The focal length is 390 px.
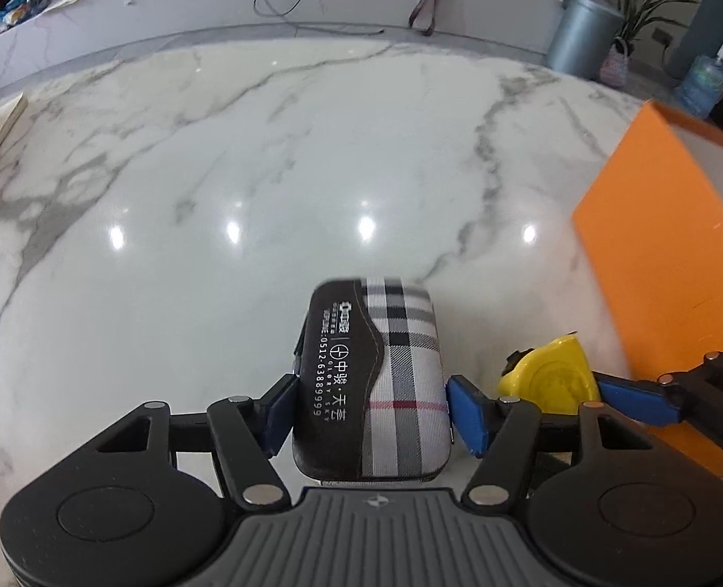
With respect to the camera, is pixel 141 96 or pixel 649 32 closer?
pixel 141 96

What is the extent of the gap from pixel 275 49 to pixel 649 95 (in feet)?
6.966

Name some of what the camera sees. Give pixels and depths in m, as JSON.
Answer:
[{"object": "tape measure", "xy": [548, 377], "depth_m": 0.154}]

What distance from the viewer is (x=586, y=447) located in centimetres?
6.8

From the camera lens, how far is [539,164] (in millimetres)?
294

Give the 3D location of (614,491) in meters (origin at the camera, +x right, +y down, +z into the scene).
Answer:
(0.046, 0.037, 0.052)

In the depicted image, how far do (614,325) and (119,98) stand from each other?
1.598 feet

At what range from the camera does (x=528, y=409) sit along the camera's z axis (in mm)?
95

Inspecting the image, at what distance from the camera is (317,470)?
0.409ft

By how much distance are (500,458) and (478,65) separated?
1.468 ft

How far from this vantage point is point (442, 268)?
23.0 centimetres

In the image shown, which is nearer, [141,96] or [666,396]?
[666,396]

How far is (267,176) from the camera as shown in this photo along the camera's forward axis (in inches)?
10.05

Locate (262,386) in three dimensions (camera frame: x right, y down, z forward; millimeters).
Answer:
(-50, 46, 185)

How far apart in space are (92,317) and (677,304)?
13.47 inches

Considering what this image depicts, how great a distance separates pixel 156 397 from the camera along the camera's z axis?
0.175m

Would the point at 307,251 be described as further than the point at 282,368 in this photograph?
Yes

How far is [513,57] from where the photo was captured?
51.76 inches
